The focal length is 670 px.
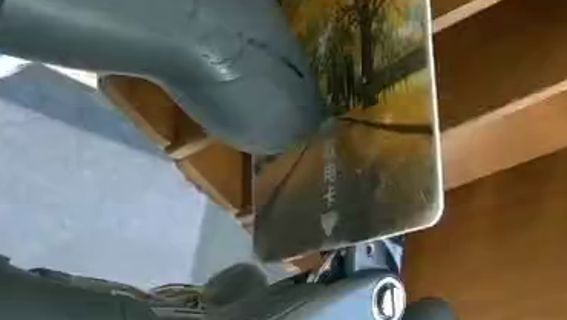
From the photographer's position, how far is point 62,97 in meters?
1.601

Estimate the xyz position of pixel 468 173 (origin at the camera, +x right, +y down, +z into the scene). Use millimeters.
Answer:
(61, 5, 214)

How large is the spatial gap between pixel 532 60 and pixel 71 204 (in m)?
2.101

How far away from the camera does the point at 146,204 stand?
7.041 ft

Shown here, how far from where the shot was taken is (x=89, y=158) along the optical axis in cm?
186.0

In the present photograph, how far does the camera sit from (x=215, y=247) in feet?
4.469

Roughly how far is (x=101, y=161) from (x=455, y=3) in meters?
1.837

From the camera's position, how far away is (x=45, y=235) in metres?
2.294

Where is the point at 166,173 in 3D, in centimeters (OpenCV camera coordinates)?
(-33.9, 4.0, 196.2)

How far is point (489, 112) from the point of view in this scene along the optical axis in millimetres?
137

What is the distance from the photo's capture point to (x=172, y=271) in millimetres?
2692

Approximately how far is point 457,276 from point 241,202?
0.080 metres

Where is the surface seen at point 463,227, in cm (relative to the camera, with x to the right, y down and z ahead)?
(5.9, 2.2, 21.3)

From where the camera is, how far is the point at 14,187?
1.974 metres

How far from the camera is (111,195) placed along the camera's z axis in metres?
2.070
